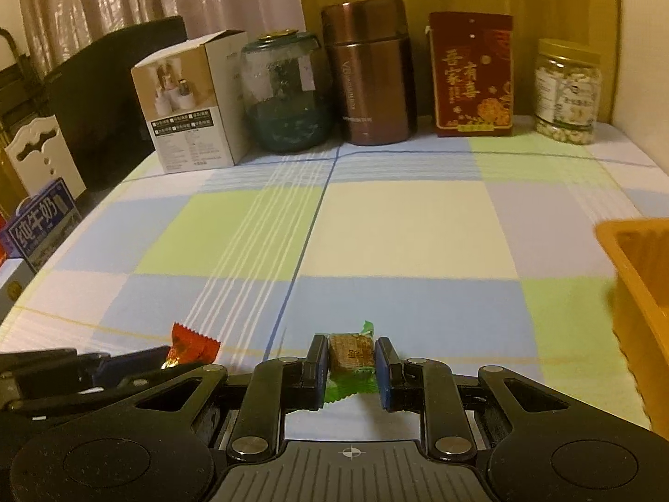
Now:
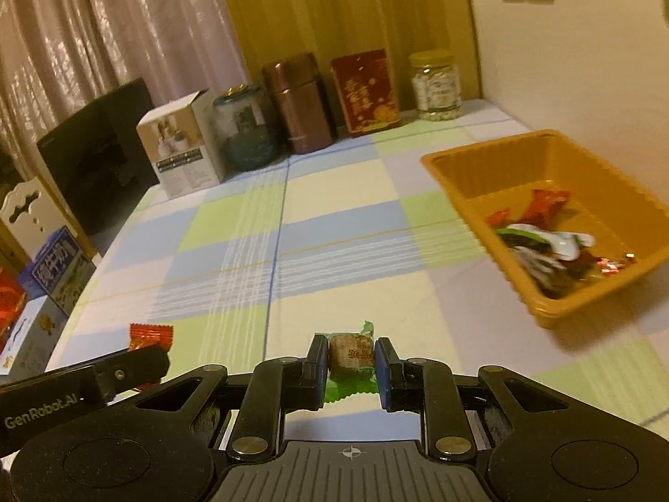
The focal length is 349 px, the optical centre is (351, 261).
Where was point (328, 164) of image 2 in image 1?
[399, 171]
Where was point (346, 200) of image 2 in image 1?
[422, 253]
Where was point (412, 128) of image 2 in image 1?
[528, 144]
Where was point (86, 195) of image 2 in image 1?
[90, 145]
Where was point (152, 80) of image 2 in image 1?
[203, 26]
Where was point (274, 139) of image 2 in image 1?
[323, 115]
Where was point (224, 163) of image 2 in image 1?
[246, 137]
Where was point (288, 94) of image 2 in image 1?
[354, 50]
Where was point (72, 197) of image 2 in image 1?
[75, 145]
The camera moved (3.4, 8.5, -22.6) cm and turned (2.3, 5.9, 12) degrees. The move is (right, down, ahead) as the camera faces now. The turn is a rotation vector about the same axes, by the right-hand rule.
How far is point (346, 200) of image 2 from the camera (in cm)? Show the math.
Match in image 1: (422, 253)
Lens distortion: small
Without the rotation = (422, 253) rotated by (-2.3, -5.9, -12) degrees = (384, 256)
Parallax in y = 256 − 200 = 56 px
Pixels from centre = 256 − 261 = -5 px
Depth = (focal length × move down − pixels from centre × move ahead) / parallax = (349 × 8.5 − (-5) × (-22.6)) / 56 = (2966.5 − 113) / 56 = 2853.5 / 56 = 51.0 cm
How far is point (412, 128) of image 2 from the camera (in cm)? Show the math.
Match in image 1: (528, 144)
Lens distortion: too large to triangulate
Estimated depth ≈ 64.8 cm
